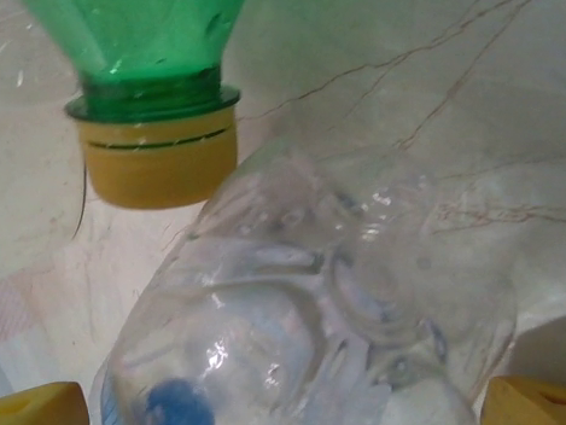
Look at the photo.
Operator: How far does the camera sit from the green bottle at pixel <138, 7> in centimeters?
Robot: Around 7.2cm
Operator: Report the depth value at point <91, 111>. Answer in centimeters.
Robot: Around 8.3cm
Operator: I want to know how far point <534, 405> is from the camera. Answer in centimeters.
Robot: Around 7.6cm
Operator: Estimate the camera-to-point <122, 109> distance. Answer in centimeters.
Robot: Around 8.0cm
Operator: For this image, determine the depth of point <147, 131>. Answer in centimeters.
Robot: Around 7.9cm
